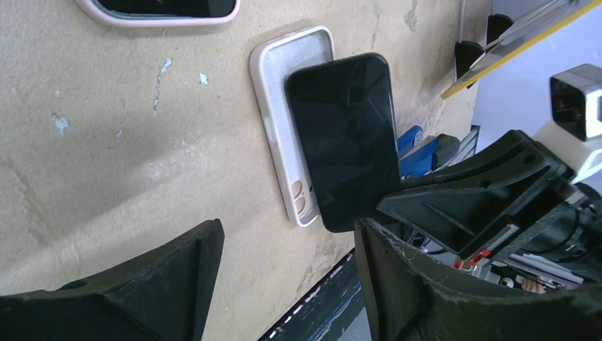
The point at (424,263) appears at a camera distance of 0.09 m.
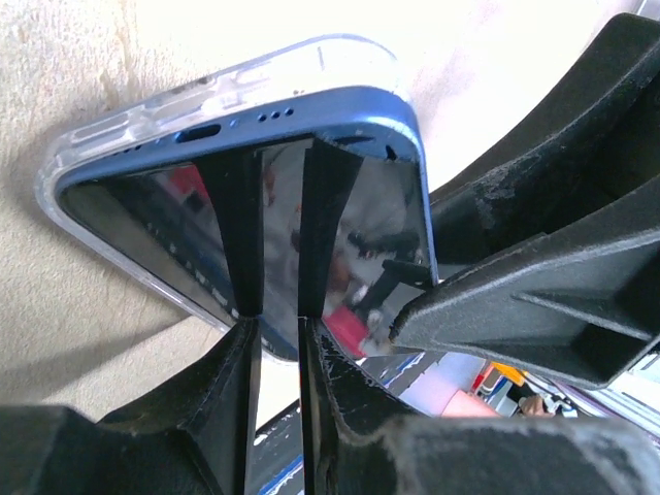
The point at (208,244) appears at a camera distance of 0.11 m.
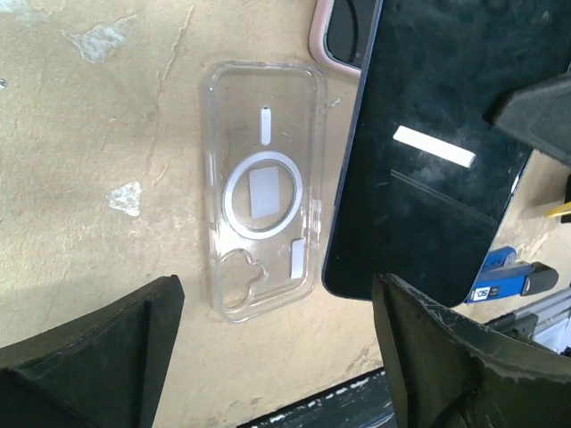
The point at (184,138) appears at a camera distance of 0.20 m.
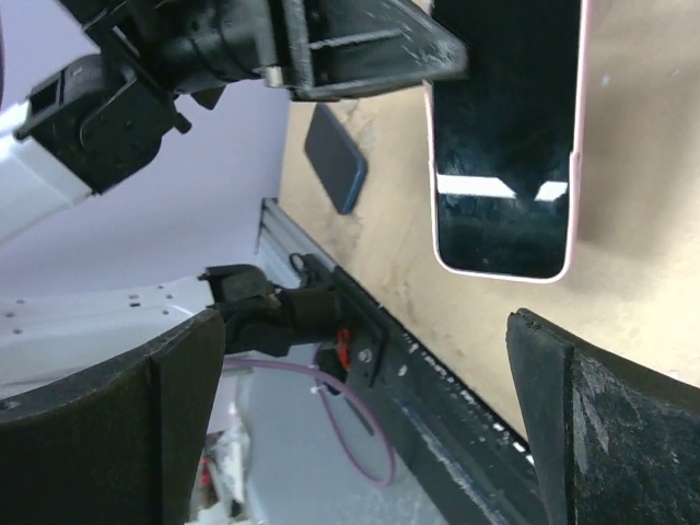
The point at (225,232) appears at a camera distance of 0.77 m.
